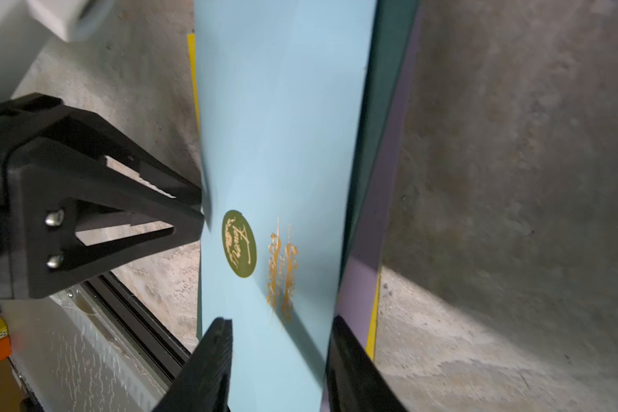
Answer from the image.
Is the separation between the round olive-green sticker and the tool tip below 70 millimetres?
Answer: yes
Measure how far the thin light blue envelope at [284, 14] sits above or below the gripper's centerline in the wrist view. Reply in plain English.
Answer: About 97 millimetres up.
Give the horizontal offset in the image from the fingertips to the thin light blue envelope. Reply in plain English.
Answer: 3 millimetres to the right, roughly.
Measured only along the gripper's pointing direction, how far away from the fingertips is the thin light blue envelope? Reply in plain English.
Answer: 44 millimetres more.
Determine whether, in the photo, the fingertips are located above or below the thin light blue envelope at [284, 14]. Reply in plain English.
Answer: The fingertips appear below the thin light blue envelope at [284, 14] in the photo.
